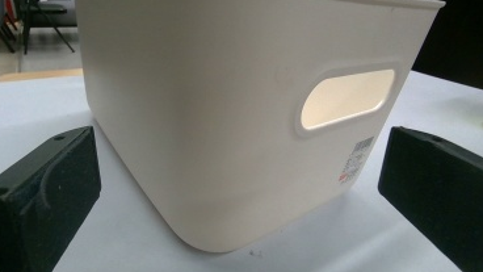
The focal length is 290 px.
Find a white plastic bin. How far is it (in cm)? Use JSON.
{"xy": [246, 67], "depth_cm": 11.0}
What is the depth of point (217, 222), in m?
0.157
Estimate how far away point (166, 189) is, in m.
0.167
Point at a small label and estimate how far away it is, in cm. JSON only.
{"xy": [356, 159], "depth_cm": 20.6}
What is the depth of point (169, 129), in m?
0.140
